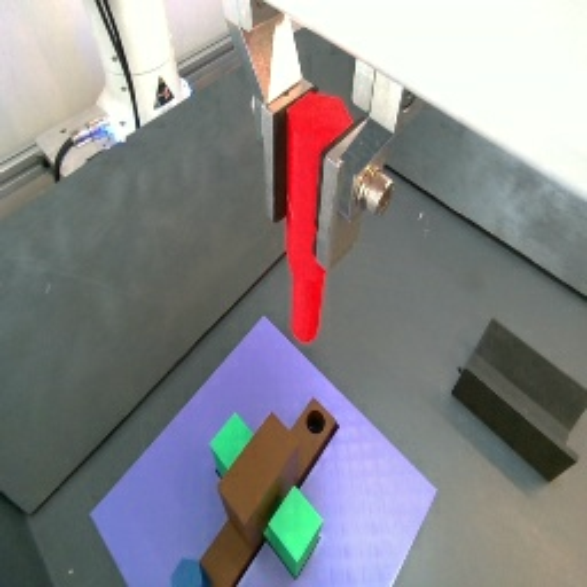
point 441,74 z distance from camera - 69 mm
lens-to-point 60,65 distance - 733 mm
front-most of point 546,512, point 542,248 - point 546,512
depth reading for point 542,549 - 361 mm
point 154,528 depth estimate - 323 mm
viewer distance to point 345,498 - 335 mm
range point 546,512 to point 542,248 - 294 mm
